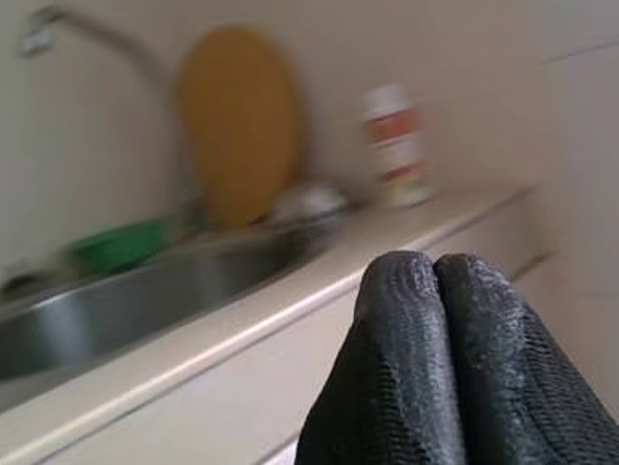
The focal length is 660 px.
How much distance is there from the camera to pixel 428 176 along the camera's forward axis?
0.731 m

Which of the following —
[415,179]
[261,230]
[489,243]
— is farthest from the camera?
[261,230]

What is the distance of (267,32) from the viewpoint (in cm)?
86.9

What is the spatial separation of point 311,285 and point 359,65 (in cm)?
39.7

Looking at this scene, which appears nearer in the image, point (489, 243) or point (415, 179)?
point (489, 243)

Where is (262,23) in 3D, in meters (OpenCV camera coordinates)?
(-0.061, -0.277, 0.869)

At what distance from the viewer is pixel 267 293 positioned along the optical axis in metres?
0.501

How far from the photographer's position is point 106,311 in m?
0.836

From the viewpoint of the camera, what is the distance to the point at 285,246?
0.766m

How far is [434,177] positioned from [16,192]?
54.0cm

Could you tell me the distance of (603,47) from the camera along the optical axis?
0.567m

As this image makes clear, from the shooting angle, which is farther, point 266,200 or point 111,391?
point 266,200

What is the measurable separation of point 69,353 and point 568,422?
82.9cm

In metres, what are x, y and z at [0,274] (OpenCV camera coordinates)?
(-0.387, 0.052, 0.880)

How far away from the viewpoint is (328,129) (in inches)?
33.09

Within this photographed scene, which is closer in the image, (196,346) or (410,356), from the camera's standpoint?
(410,356)

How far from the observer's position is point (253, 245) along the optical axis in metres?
0.811

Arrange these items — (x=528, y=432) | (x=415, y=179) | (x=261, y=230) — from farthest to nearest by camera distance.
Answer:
(x=261, y=230), (x=415, y=179), (x=528, y=432)

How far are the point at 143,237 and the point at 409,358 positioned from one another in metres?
0.846

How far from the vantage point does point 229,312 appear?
47.5 cm

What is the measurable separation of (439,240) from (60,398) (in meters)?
0.306

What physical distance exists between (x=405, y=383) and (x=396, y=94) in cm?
68.8

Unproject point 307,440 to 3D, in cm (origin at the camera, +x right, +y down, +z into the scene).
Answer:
(0.0, 2.2, 6.9)
